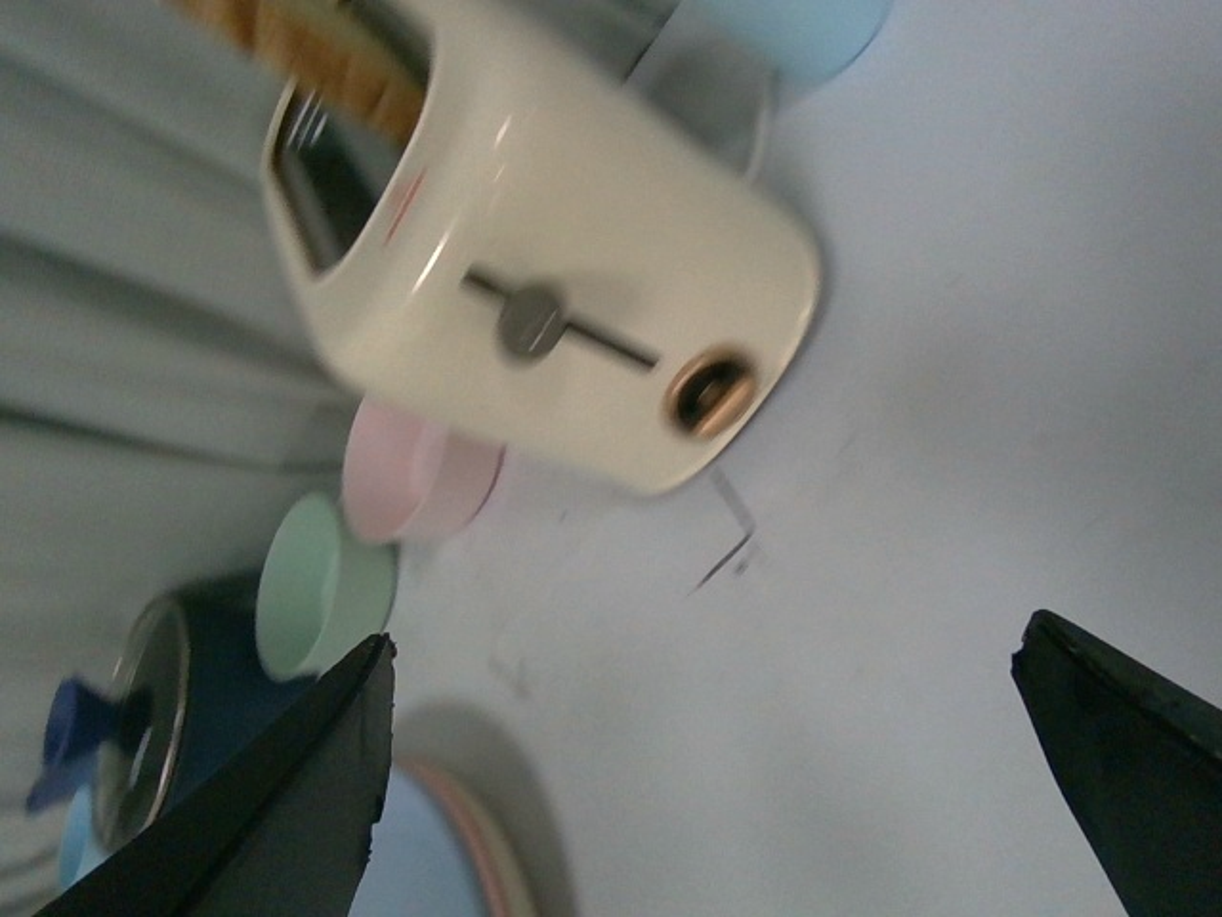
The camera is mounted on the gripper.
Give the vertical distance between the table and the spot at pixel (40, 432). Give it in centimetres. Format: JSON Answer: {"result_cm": 19.6}
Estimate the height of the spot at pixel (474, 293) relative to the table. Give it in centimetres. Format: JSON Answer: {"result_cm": 14.2}
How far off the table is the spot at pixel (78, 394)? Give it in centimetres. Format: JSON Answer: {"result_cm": 18.7}
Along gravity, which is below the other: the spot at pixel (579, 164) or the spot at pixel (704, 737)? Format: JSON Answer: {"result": "spot at pixel (704, 737)"}
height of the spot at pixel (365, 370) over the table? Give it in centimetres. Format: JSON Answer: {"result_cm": 15.0}
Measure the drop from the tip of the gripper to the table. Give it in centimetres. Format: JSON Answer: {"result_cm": 17.0}
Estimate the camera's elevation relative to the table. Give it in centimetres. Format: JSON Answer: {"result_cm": 24.8}
